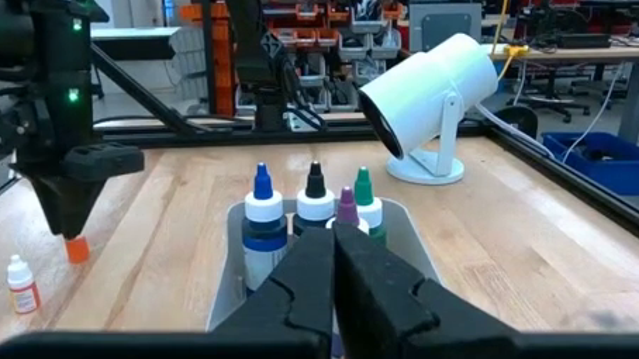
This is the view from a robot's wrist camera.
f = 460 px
Pixel 631,31: less than 7000 mm from camera? Return a boolean. True
Pixel 631,31 from pixel 128,154, distance? Use a full sentence. Pixel 631,31 and pixel 128,154 sit about 3438 mm from each other.
Report the depth value at pixel 451,20. Use a full sentence. Pixel 451,20 has a depth from the camera of 2253 mm.
Please tell me whether pixel 361,185 or pixel 634,299 is farther from the camera. Use a full sentence. As for pixel 361,185 and pixel 634,299, the farther away is pixel 634,299.
What depth does the camera see pixel 279,16 at? Use a full sentence. By my estimate, pixel 279,16 is 2231 mm from the camera.
